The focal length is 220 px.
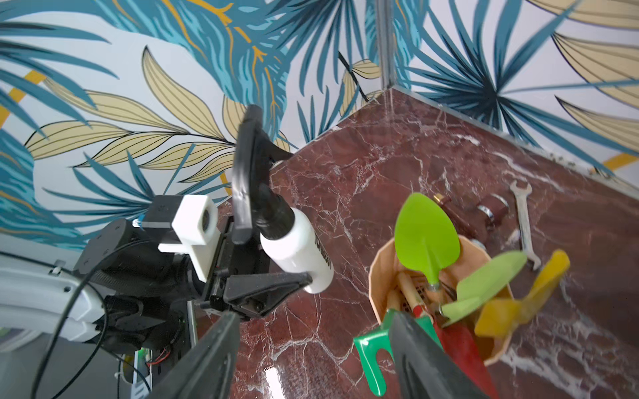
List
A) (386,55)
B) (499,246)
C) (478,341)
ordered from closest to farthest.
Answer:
(478,341)
(499,246)
(386,55)

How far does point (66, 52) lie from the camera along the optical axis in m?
0.379

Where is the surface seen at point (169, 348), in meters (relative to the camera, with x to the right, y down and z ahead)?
(-0.261, 0.257, 0.404)

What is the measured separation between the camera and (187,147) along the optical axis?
560mm

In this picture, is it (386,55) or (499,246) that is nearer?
(499,246)

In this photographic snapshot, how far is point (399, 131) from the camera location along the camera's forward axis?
1.829 ft

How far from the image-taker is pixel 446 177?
1.468ft

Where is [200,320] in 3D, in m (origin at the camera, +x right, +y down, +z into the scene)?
(-0.223, 0.229, 0.442)

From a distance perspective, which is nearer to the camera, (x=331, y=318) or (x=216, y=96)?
(x=331, y=318)

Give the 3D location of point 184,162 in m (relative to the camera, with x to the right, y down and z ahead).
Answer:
(-0.334, -0.081, 0.579)

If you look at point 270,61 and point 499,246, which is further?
point 270,61

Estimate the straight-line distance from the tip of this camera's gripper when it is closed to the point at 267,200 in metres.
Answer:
0.089

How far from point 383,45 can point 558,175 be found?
49.4cm

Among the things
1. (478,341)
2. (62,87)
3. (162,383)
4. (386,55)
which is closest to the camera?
(162,383)

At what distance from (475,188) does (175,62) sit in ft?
2.066

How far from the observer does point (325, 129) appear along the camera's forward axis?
73.2cm

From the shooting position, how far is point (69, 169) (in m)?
0.475

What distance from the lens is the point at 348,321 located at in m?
0.360

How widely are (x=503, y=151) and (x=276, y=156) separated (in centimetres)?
47.6

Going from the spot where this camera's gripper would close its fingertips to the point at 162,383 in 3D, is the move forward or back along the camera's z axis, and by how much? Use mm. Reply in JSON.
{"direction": "back", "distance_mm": 35}

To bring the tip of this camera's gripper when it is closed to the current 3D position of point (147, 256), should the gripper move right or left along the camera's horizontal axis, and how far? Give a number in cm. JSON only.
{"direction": "left", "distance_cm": 17.3}

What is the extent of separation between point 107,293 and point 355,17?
0.702 meters

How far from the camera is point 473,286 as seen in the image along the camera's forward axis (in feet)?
0.793

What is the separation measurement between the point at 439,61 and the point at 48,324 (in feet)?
2.553

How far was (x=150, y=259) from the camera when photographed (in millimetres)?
235

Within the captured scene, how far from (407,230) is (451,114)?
40.9cm

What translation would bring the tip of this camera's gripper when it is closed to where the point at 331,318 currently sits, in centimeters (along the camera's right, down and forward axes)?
(2.9, 13.8, 27.5)
